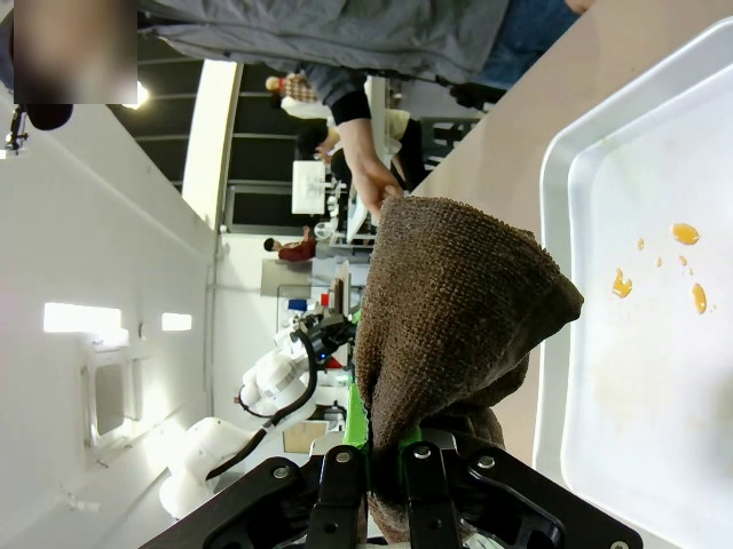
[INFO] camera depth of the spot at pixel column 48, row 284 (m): 1.84
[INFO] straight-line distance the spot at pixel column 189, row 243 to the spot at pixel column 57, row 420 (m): 3.19
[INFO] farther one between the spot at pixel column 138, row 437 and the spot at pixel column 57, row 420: spot at pixel column 138, row 437
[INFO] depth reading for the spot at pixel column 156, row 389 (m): 3.45
